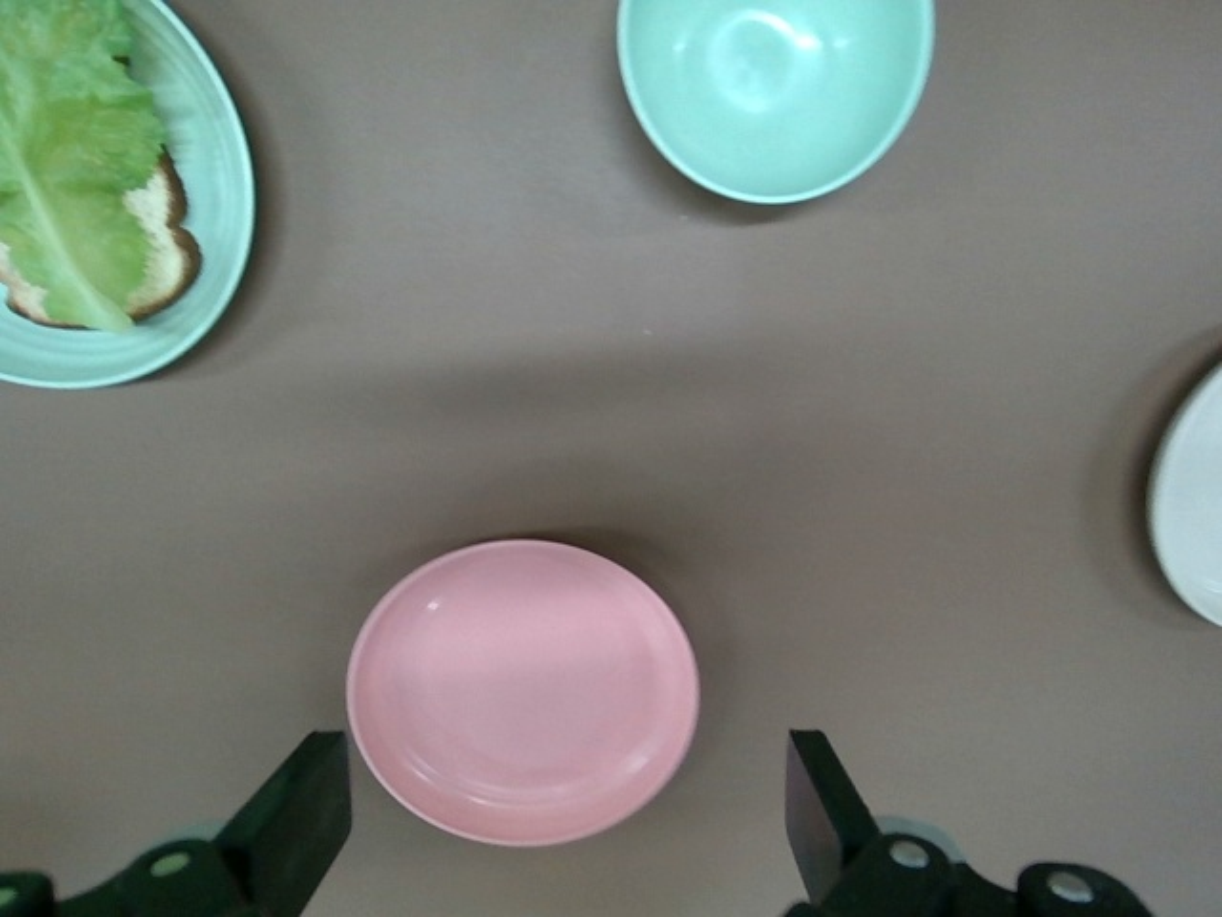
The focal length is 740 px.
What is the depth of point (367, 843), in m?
0.475
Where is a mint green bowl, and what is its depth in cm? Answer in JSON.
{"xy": [770, 100], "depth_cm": 35.8}
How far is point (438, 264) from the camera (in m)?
0.380
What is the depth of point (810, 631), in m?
0.451
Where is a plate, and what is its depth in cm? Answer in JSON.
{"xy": [524, 692], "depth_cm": 44.8}
